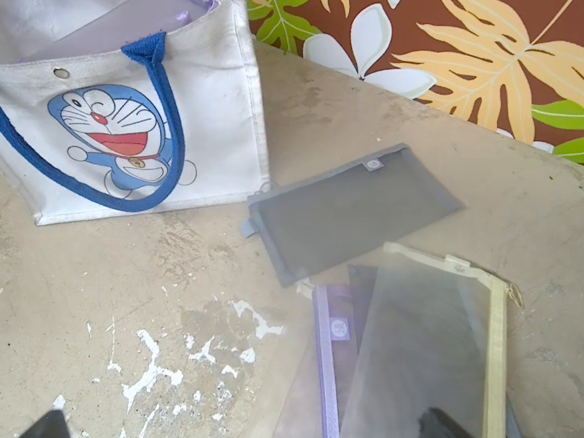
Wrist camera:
If the blue woven handle were moved to the other side of the grey pouch at 350,211, which way would it travel in the picture, left or right?
right

If this photo were mirrored horizontally, on which side of the blue woven handle would the gripper appear, left or right?
left

